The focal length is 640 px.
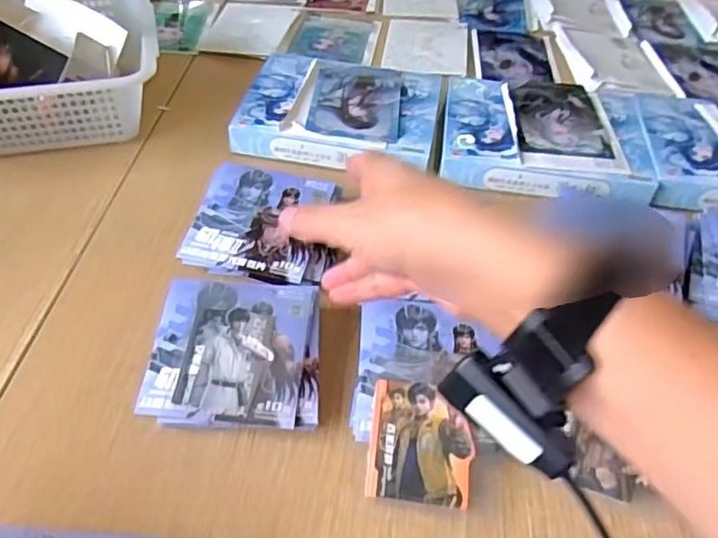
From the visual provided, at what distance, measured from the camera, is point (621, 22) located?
1111mm

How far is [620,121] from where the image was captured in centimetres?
82.5

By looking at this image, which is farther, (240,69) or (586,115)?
(240,69)

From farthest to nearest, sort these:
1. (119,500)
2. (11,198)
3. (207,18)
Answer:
(207,18)
(11,198)
(119,500)

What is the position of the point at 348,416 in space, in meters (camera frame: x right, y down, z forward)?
(-0.009, 0.124, 0.538)

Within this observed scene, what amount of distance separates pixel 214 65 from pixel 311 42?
0.520 feet

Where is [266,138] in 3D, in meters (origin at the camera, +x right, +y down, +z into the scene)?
(-0.110, -0.156, 0.755)

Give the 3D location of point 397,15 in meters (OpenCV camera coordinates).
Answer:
(0.065, -0.433, 1.091)

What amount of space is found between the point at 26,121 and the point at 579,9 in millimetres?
922

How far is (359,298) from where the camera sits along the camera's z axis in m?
0.41

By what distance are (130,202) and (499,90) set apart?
1.601 feet

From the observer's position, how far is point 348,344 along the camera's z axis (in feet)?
1.92

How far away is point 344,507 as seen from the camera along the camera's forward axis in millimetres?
485

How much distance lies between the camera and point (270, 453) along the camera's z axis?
51.2 cm

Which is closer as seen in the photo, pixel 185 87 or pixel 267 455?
pixel 267 455

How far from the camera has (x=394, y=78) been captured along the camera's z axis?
0.85 meters

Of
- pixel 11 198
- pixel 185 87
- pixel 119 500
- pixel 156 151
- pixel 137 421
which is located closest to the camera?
pixel 119 500

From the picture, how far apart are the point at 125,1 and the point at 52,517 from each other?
681mm

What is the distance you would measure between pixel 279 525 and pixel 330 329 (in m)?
0.19

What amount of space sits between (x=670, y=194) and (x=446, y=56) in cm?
40.7

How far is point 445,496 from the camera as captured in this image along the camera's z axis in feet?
1.60

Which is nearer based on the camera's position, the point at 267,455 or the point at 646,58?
the point at 267,455

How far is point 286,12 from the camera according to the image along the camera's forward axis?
104.3 centimetres
